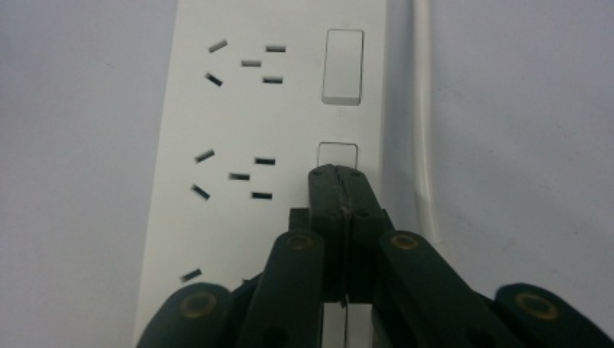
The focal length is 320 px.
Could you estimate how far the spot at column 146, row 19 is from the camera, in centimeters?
The spot at column 146, row 19 sits about 15.8 centimeters away.
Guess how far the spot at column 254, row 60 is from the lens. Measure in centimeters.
That's 12.3 centimeters.
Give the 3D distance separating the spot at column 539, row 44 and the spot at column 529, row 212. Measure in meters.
Straight line: 0.073 meters.
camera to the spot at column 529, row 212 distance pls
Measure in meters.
Around 0.127 meters.
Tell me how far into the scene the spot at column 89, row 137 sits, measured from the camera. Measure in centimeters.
15.3 centimeters from the camera.
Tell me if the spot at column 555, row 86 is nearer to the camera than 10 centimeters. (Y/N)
N
